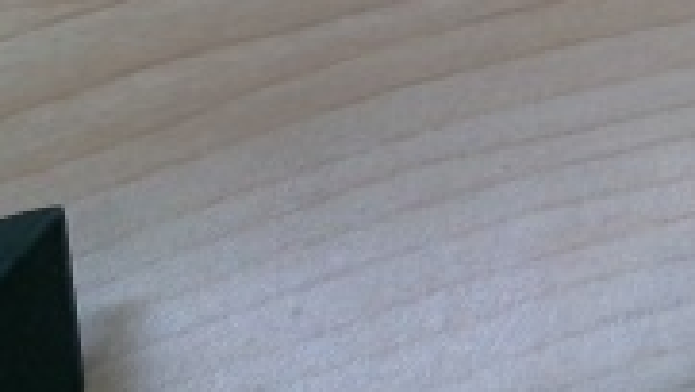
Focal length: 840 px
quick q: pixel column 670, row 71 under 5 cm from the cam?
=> No.
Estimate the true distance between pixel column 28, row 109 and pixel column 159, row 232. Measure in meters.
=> 0.028 m.
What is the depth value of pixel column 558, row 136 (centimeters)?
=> 11.5 cm.
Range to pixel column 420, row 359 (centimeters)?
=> 10.0 cm.
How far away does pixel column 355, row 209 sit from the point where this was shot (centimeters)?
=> 11.0 cm.
